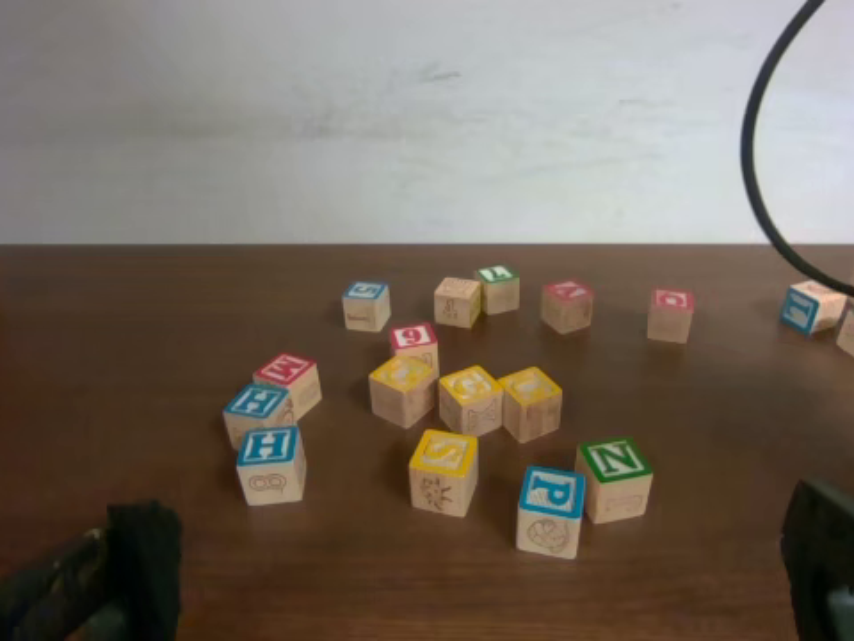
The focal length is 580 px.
Which edge of the image, left or right, should be trimmed inward to remove the stray cube @ (552, 501) while keeping the blue-faced cube @ (271, 454)?
=> Right.
Which side of the blue-faced cube @ (271, 454), left or right from the camera's view, can a gripper come in from sideways with no risk of bumping the stray cube @ (552, 501)?
=> Left.
